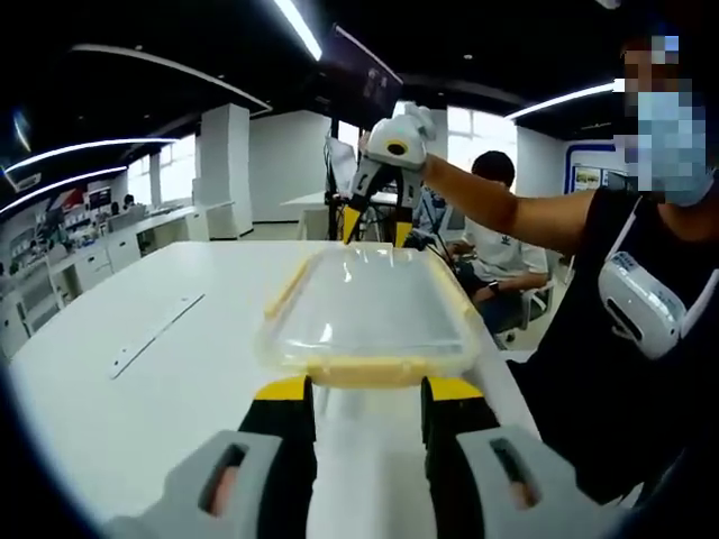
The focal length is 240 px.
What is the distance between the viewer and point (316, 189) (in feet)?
14.929

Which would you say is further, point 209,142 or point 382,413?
point 209,142

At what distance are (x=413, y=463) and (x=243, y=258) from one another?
0.686 m

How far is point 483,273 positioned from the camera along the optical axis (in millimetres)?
1091

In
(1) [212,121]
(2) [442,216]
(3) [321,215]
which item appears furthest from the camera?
(1) [212,121]

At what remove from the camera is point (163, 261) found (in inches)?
25.54

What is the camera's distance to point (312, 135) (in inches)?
164.19

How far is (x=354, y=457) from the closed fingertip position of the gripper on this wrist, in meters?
0.131

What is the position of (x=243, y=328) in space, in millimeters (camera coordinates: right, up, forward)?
(-203, -99, 349)

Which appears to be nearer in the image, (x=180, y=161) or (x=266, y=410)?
(x=266, y=410)

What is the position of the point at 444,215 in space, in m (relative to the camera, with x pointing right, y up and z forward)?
(0.557, 0.379, 1.586)

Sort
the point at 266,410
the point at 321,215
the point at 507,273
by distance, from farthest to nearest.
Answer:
the point at 321,215 → the point at 507,273 → the point at 266,410

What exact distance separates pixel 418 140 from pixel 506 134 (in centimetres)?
544.8

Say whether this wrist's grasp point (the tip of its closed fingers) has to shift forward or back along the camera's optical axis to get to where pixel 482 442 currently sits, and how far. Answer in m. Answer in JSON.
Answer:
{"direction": "back", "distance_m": 0.077}

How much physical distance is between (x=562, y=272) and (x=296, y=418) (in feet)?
13.375

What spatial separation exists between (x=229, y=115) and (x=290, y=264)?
4.174m

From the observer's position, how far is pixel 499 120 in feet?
12.437

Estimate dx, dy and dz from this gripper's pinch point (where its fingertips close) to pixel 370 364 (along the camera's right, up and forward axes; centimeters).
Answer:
(0.5, 0.4, -1.5)

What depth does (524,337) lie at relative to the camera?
1408mm

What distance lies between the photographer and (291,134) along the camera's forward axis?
13.656ft

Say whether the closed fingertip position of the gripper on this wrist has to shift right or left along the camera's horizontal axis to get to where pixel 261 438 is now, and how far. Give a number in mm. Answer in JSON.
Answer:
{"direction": "left", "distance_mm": 29}

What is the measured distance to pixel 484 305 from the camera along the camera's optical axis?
891 millimetres

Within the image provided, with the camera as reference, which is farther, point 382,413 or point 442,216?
point 442,216

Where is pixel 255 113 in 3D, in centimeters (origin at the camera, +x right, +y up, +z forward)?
(-236.0, 332.3, 389.9)

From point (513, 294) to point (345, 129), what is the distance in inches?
172.57

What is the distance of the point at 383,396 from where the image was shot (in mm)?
241

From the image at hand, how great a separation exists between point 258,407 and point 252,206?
213.91 inches
